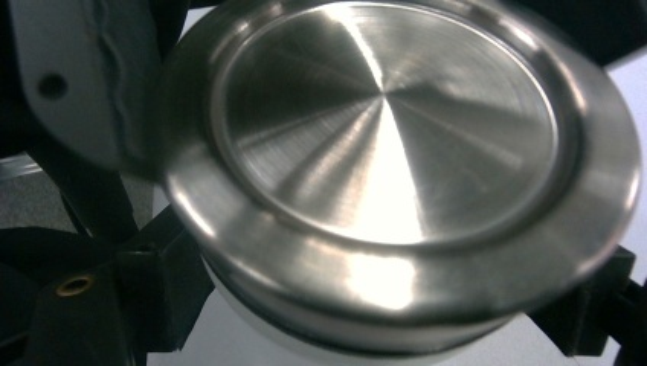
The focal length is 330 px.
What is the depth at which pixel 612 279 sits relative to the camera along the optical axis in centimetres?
6.5

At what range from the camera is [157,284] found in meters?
0.07

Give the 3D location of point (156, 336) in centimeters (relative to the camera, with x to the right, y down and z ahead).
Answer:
(-3.7, 3.4, 7.3)

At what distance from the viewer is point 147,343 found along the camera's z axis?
0.07 metres

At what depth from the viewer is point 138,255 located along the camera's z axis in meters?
0.06

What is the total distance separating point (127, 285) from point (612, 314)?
0.315 ft

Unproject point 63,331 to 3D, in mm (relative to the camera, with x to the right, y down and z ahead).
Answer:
(-40, 23, 51)

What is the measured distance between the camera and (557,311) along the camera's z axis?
0.07 meters

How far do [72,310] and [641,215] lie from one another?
0.28 metres

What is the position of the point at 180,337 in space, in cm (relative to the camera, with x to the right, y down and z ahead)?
(-3.3, 3.6, 7.6)

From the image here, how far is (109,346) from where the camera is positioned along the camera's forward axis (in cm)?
5.0

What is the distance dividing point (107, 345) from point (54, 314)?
0.01 meters

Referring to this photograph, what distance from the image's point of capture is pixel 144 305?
0.223ft

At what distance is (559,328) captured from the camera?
7.4 cm

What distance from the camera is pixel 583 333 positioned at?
7.0 centimetres
